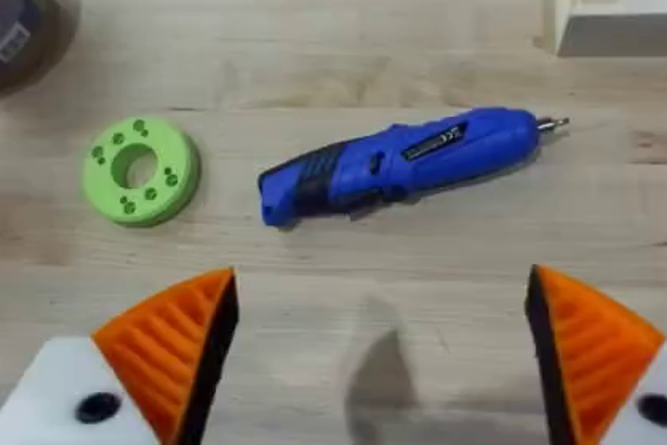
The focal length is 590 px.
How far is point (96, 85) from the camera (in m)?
0.501
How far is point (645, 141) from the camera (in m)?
0.426
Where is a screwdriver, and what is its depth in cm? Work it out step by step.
Position in the image: (395, 160)
Edge pixels: (260, 202), (563, 118)
Size in the image = √((563 - 260)² + (202 - 118)²) = 314 px
True size ≈ 23.1 cm
Distance = focal length · true size / size in the image = 590 · 23.1 / 314 = 43.4 cm
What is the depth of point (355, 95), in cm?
46.6
